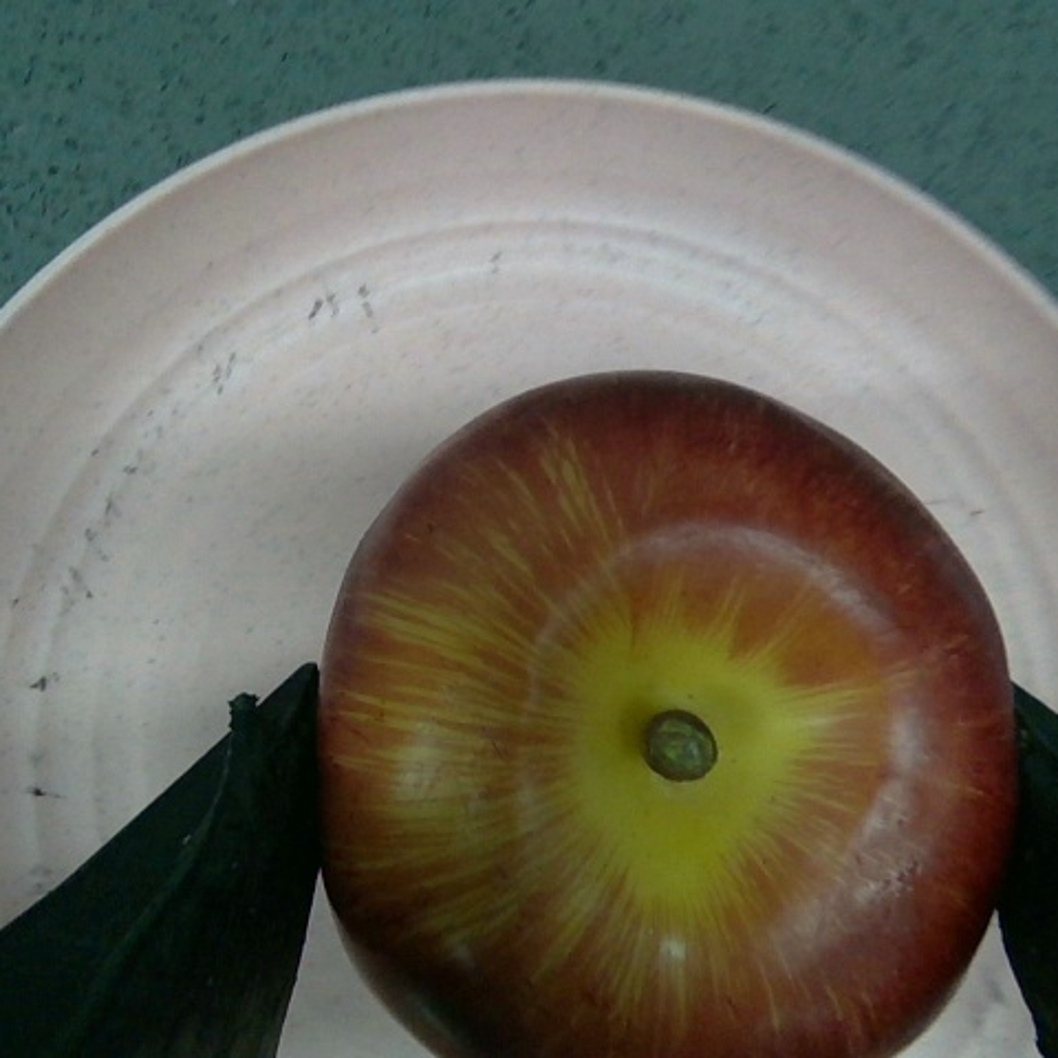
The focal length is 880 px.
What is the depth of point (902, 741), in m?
0.08
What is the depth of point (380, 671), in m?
0.08
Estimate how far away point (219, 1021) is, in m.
0.07
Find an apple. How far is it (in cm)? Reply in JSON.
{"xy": [666, 750], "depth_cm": 7.6}
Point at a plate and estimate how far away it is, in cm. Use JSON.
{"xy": [109, 530], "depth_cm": 15.4}
